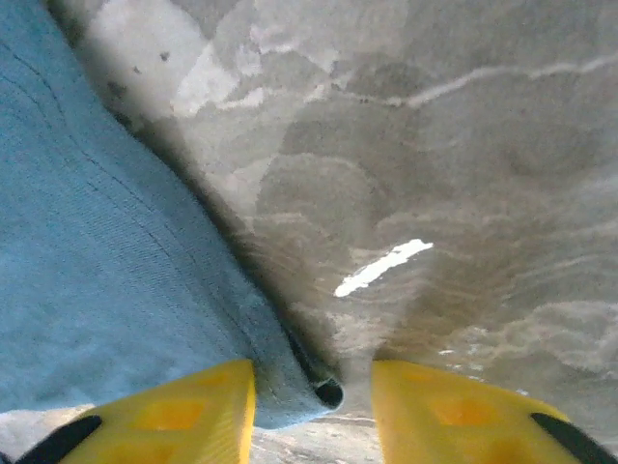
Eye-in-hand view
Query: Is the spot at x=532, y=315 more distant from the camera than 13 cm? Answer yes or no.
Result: no
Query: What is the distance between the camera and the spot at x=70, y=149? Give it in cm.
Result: approx. 7.2 cm
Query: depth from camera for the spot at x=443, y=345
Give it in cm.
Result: approx. 7.8 cm
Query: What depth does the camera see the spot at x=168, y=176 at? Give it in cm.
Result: approx. 7.1 cm
